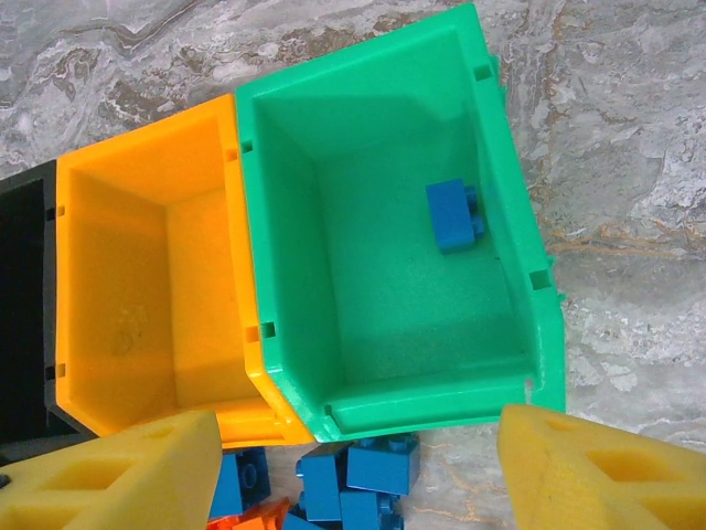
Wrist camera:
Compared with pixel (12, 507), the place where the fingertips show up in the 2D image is higher.
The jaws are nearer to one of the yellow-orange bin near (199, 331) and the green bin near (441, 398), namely the green bin.
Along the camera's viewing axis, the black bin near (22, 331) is 31.8 cm out.
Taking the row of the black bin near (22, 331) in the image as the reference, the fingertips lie below it.
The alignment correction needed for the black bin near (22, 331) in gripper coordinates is 24.8 cm to the left and 10.8 cm down.
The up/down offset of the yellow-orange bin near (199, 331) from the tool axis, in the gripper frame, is 9.1 cm down.
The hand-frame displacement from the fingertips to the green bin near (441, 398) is 3.9 cm to the right, 6.6 cm down and 8.2 cm forward.
